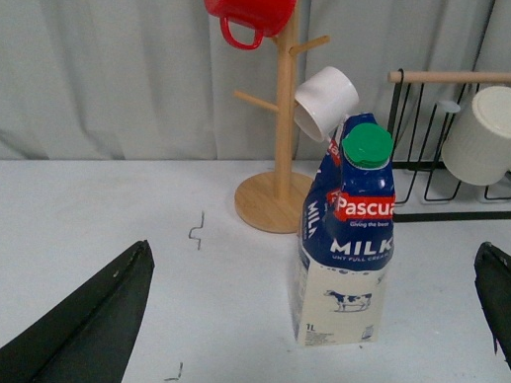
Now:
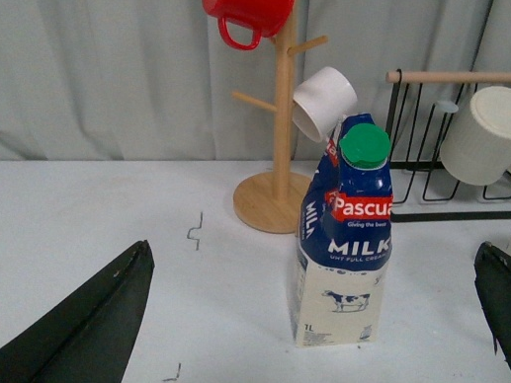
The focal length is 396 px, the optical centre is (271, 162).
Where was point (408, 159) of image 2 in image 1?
[410, 159]
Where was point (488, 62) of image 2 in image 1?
[490, 62]
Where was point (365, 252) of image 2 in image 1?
[367, 251]
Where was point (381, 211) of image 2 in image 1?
[383, 211]
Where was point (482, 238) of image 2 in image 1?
[483, 238]
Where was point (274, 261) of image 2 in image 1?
[275, 260]
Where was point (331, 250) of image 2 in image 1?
[333, 249]
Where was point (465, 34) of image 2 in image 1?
[466, 33]
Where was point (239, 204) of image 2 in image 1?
[241, 204]
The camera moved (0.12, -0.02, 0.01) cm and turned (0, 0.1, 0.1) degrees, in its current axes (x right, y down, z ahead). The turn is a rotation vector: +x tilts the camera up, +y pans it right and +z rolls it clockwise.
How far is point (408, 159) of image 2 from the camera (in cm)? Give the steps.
Same point in image 1: (410, 159)
Lens distortion: small
Without the rotation = (410, 159) rotated by (0, -0.1, -0.1) degrees = (409, 159)
Disparity in x = 409 - 408 = 1 px, too small to triangulate
Estimated depth: about 61.4 cm
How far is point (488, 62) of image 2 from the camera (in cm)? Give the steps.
Same point in image 1: (490, 62)
Lens distortion: small
Without the rotation = (490, 62) rotated by (0, -0.1, -0.1) degrees = (489, 62)
Disparity in x = 489 - 488 = 1 px, too small to triangulate
Estimated depth: about 53.5 cm
